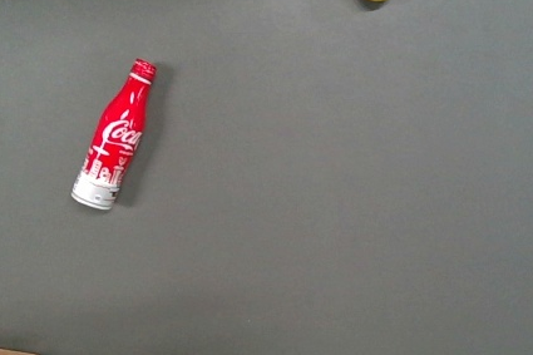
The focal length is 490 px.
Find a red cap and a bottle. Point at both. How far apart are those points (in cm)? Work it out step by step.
Red cap: at (143, 67), depth ~ 56.9 cm
Bottle: at (118, 134), depth ~ 57.5 cm
Difference across the image ~ 8.5 cm
Depth difference = 57.5 - 56.9 = 0.6 cm
Total distance = sqrt(difference across the image**2 + depth difference**2) = sqrt(8.5**2 + 0.6**2) = 8.5 cm
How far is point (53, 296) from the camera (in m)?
0.669
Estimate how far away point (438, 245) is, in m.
0.660
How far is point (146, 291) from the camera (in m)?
0.669
